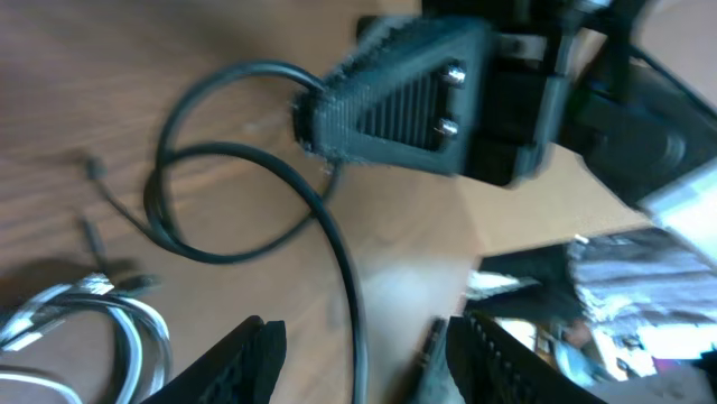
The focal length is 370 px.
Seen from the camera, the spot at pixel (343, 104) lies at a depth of 4.7 in.
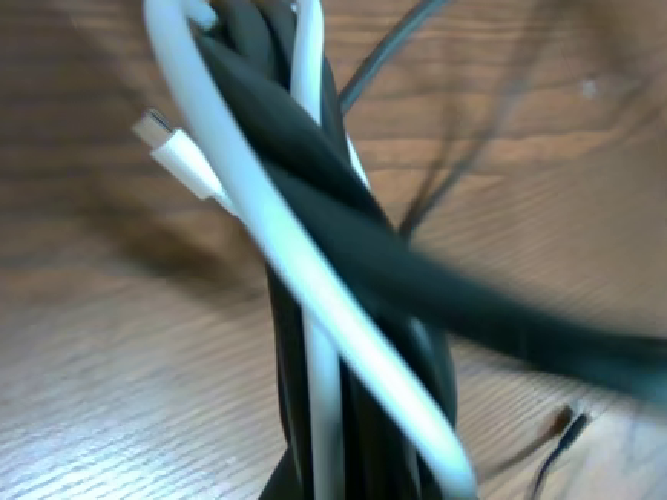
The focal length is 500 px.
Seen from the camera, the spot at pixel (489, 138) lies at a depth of 10.7 in.
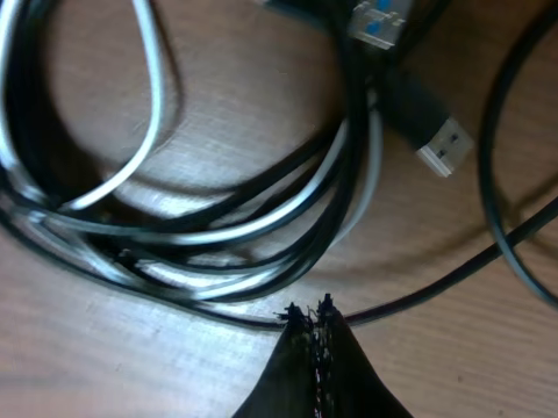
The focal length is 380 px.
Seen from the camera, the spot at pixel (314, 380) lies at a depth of 2.6 in.
